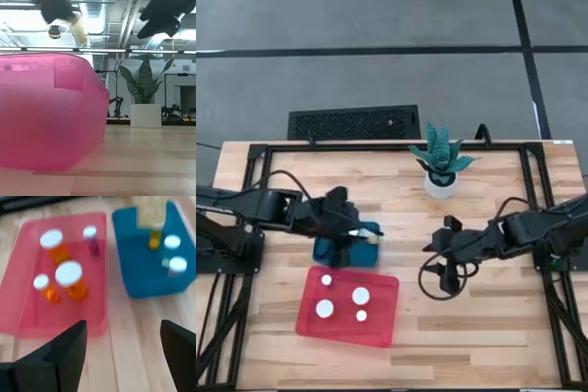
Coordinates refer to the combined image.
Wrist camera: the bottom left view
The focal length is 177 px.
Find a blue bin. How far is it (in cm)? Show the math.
Position in the image: (141, 261)
Opposite edges: (119, 256), (193, 243)
Size in the image = sqrt((193 - 119)**2 + (256 - 243)**2) = 75 px
Actual size ~ 15.0 cm
Depth = focal length * actual size / size in the image = 177 * 15.0 / 75 = 35.4 cm
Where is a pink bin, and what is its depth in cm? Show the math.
Position in the image: (30, 299)
Opposite edges: (4, 274), (105, 274)
Size in the image = 105 - 4 = 101 px
Actual size ~ 19.6 cm
Depth = focal length * actual size / size in the image = 177 * 19.6 / 101 = 34.3 cm
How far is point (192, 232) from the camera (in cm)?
39.7
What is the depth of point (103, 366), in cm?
28.0
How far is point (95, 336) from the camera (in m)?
0.30
